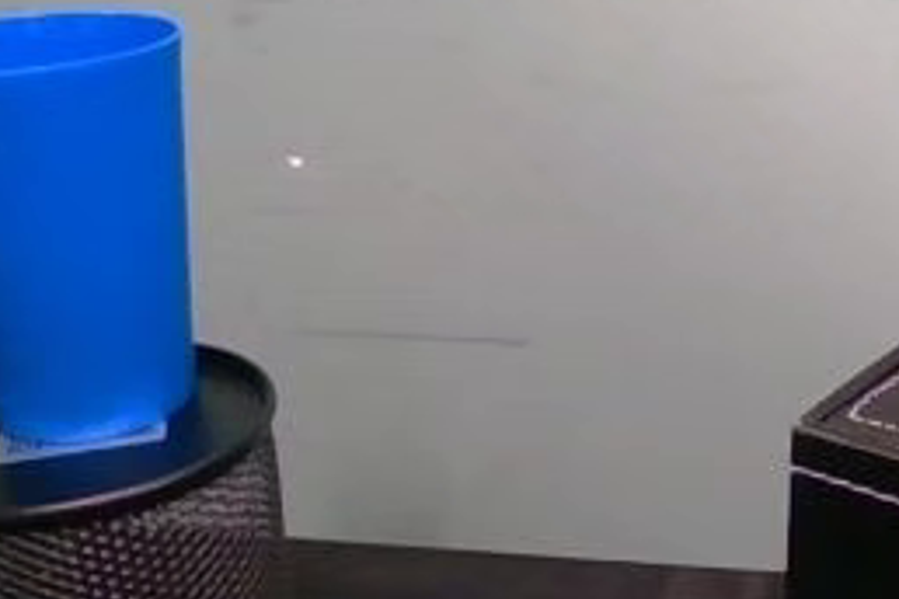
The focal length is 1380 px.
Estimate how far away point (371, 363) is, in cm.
70.9
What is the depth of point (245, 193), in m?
0.676
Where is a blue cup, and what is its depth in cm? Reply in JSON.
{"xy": [36, 130], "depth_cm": 25.4}
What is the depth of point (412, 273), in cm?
68.1
